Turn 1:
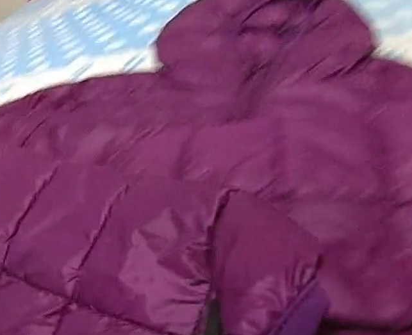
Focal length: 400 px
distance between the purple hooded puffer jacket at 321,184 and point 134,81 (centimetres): 23
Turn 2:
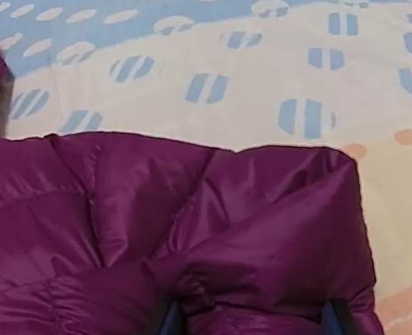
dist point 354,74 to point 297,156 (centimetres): 10
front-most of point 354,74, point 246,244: point 246,244
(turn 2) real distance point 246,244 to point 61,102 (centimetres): 16
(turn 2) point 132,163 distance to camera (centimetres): 14
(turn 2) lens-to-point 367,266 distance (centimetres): 11
